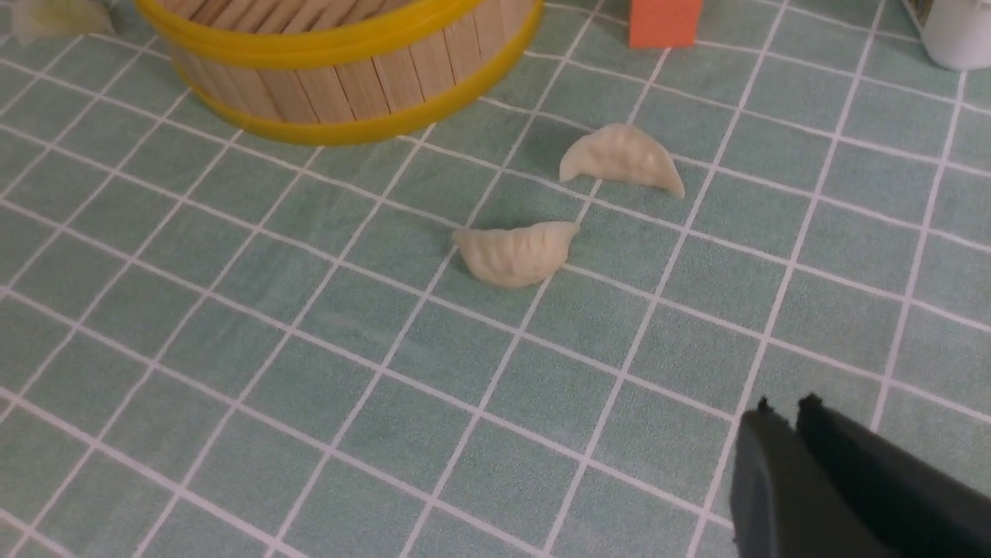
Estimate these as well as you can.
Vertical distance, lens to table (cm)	27.9
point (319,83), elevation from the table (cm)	4.4
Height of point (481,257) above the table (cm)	1.6
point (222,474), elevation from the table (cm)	0.0
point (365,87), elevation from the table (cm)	3.7
